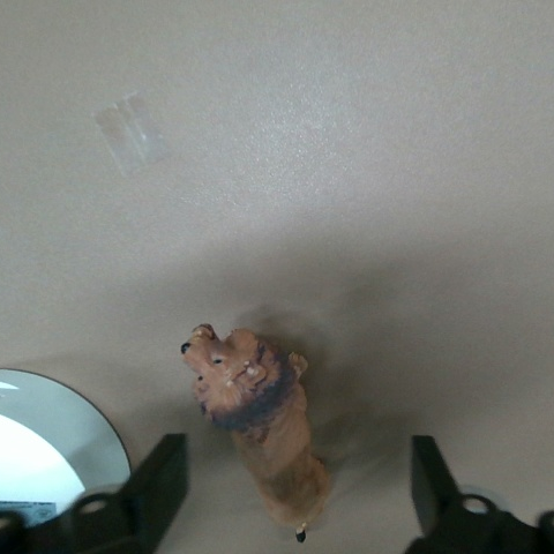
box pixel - no box visible
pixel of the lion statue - (259,426)
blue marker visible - no
